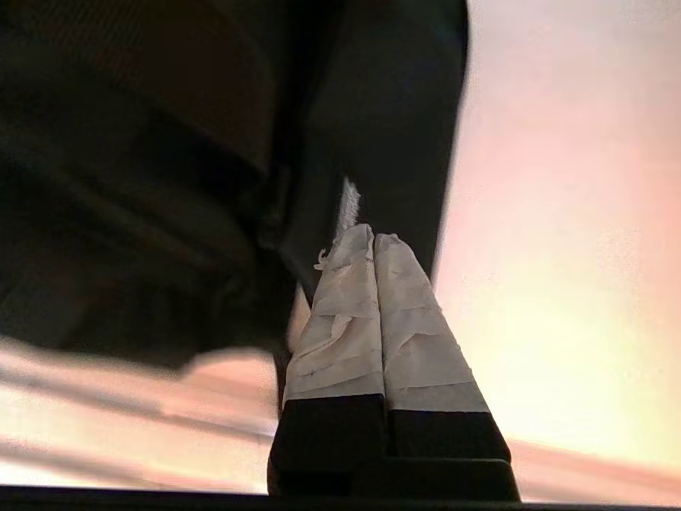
The distance from the camera to the spot at (620, 216) is 39 cm.
The spot at (616, 353) appears at a camera distance of 37 cm.
The distance from the camera to the spot at (619, 62) is 43 cm.
Measured in 3D, the distance from the spot at (168, 463) to the spot at (616, 353) is 35 cm.
The actual distance between the spot at (600, 146) and the spot at (619, 62) is close to 9 cm.
Measured in 3D, the distance from the spot at (620, 216) to the spot at (585, 23) is 18 cm.
The camera sees the spot at (168, 463) at a depth of 30 cm.
